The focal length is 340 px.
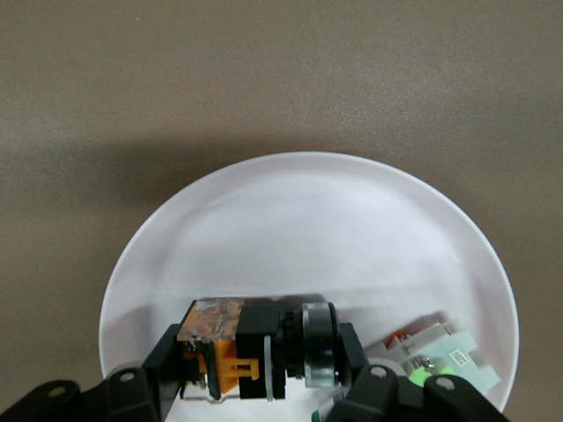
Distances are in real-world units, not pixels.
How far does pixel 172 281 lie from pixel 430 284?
0.394 feet

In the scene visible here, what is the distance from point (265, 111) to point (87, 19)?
83mm

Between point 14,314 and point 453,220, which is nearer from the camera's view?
point 453,220

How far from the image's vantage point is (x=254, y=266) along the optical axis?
6.24 inches

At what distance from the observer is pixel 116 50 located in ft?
0.47

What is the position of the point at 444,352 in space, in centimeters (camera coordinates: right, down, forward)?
(7.0, 6.1, 14.7)

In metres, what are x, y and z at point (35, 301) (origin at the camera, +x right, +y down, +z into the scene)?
(-0.123, 0.044, 0.168)

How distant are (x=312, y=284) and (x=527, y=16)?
0.14 meters

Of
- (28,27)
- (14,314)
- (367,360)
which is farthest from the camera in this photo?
(14,314)

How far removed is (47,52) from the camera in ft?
0.47

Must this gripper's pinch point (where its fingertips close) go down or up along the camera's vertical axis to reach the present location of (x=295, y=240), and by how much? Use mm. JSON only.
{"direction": "up", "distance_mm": 47}

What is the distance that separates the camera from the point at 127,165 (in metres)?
0.15

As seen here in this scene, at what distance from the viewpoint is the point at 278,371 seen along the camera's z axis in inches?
5.25

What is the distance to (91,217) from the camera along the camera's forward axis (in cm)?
15.8

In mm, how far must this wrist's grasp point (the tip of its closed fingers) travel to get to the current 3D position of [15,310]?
124

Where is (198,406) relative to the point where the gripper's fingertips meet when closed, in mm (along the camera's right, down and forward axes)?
(-33, 39, 9)

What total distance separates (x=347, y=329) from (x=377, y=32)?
125mm

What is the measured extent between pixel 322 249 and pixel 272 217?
0.090 ft

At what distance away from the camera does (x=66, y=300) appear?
0.549ft

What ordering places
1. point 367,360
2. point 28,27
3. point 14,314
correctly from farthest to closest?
point 14,314, point 28,27, point 367,360

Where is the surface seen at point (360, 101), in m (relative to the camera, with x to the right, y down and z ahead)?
(0.033, -0.048, 0.146)

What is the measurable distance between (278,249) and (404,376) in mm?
71

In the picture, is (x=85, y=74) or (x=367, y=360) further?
(x=85, y=74)

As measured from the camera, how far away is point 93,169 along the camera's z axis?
0.15 m

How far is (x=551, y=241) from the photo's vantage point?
157 mm

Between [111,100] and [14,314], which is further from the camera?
[14,314]

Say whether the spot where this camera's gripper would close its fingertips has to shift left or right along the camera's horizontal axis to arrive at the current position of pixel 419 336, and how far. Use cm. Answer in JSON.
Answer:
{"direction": "right", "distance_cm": 7.3}
